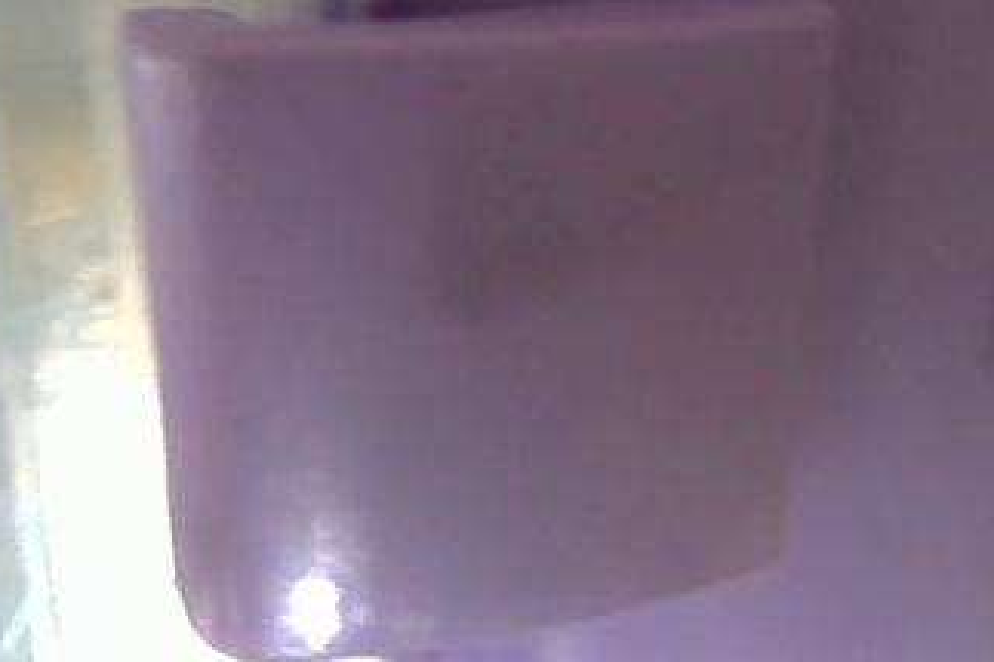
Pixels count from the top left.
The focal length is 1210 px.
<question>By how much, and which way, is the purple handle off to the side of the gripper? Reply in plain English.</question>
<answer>Should be 0.7 cm to the right.</answer>
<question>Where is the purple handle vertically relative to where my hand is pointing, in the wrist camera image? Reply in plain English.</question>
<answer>Looks like 3.0 cm up.</answer>
